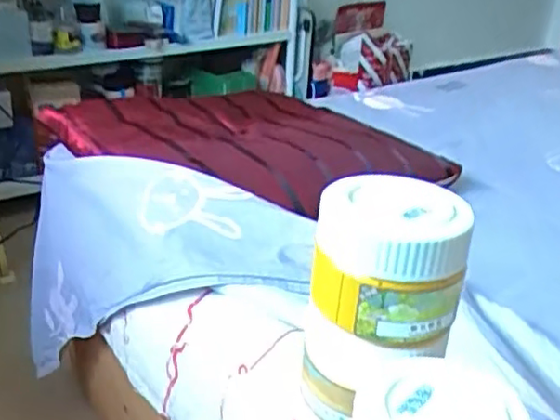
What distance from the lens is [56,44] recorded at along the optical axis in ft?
4.840

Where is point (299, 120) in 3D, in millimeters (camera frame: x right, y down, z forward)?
(27, -126, 914)

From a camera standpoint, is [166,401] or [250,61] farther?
[250,61]

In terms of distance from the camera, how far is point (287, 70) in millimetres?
2111

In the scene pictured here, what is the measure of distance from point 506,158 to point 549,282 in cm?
36.6

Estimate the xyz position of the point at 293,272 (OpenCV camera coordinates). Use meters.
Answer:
(0.014, 0.063, 0.646)

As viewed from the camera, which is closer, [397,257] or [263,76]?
[397,257]

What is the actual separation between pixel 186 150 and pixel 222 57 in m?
1.079

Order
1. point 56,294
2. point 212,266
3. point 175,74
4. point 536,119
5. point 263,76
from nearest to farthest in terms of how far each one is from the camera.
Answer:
point 212,266, point 56,294, point 536,119, point 175,74, point 263,76

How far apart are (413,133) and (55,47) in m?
0.840

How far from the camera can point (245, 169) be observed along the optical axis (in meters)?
0.812

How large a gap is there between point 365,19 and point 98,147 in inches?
64.49

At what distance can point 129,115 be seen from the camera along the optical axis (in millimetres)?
863

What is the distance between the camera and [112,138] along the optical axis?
0.840 m

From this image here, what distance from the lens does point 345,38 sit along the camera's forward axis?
2.078 metres

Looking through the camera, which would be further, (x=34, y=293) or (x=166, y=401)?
(x=34, y=293)

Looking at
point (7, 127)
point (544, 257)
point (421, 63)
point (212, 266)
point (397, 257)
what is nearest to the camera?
point (397, 257)

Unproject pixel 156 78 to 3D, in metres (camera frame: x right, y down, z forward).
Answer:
(-0.337, -0.358, 1.752)

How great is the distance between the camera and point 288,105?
3.108 feet

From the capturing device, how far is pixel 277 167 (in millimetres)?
840

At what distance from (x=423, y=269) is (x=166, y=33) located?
1.442 metres

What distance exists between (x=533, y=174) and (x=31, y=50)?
3.424ft

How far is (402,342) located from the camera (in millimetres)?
265
